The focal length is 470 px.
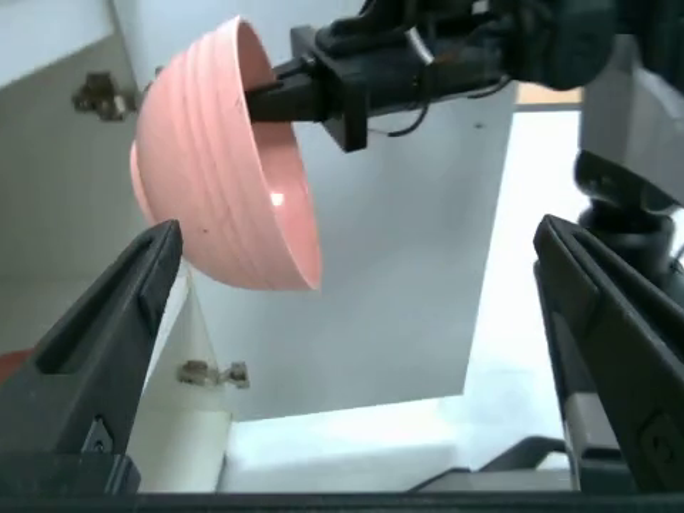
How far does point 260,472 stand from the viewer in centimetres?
72.9

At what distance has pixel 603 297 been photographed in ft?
0.322

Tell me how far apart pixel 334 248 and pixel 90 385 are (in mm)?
484

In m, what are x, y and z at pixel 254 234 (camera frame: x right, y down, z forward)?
(-0.046, -0.012, 0.241)

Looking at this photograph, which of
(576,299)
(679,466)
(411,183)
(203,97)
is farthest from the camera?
(411,183)

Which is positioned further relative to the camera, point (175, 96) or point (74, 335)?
point (175, 96)

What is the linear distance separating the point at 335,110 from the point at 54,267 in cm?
42.4

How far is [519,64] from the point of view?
12.25 inches

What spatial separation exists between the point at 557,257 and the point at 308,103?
0.713 ft

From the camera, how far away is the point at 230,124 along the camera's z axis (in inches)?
8.80

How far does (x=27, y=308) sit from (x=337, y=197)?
37.4cm

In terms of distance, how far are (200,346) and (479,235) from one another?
1.256ft

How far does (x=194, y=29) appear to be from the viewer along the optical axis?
1.369ft

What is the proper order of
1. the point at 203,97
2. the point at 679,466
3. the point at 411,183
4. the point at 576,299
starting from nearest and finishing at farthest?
the point at 679,466, the point at 576,299, the point at 203,97, the point at 411,183

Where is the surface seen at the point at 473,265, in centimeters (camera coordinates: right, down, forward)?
(16.6, 1.2, 59.2)

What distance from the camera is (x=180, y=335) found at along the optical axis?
0.582m

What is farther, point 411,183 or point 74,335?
point 411,183

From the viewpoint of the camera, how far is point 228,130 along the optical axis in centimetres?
22.4

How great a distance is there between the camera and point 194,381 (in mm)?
639

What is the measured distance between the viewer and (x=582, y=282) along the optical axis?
0.104 metres

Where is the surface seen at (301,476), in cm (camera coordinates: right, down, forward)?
(-6.6, 35.6, 74.2)

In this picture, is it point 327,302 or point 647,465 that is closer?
point 647,465
